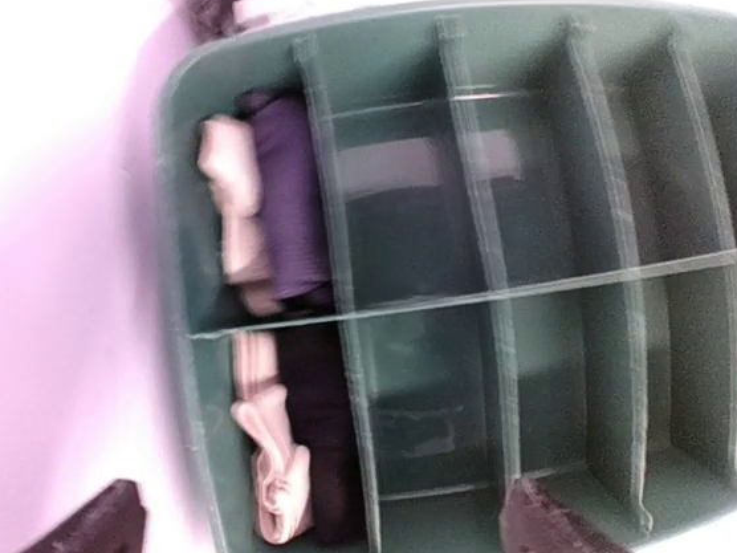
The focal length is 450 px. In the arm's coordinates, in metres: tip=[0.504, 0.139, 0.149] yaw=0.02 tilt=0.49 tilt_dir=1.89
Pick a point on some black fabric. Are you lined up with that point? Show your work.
Black fabric: at (310, 366)
Going straight down, the gripper lands at: (367, 386)
Gap right in the picture ≈ -0.024 m
Gap up in the picture ≈ 0.015 m
Picture right, in the arm's axes = (cos(yaw), sin(yaw)) = (cos(0.02), sin(0.02)) = (1.000, 0.020)
Picture up, in the arm's axes = (-sin(yaw), cos(yaw)) = (-0.020, 1.000)
Move = gap right × picture right + gap up × picture up = -0.024 × (1.000, 0.020) + 0.015 × (-0.020, 1.000) = (-0.024, 0.015) m
Target = tip + move = (0.504, 0.139) + (-0.024, 0.015) = (0.480, 0.154) m
Length of the move = √((-0.024)² + 0.015²) = 0.028 m
Lined up (within 0.02 m)? 0.028 ≥ 0.02, so no
